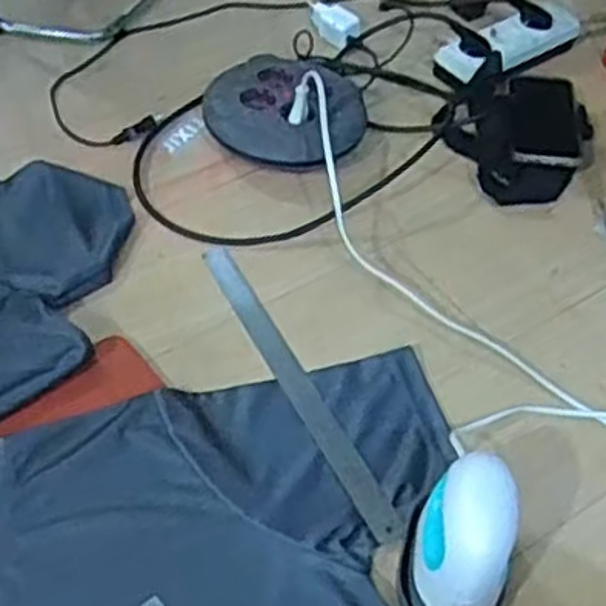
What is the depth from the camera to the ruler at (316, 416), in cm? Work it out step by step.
Edges: (211, 249), (396, 543)
Real size across the view ≈ 29.3 cm
Apparent size = √((396 - 211)² + (543 - 249)²) = 347 px
Focal length ≈ 910 px
Depth = focal length · real size / apparent size = 910 · 29.3 / 347 = 76.8 cm
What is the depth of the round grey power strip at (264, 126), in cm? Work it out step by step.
Edges: (205, 89), (363, 137)
Real size across the view ≈ 16.8 cm
Apparent size = √((363 - 205)² + (137 - 89)²) = 165 px
Depth = focal length · real size / apparent size = 910 · 16.8 / 165 = 92.7 cm
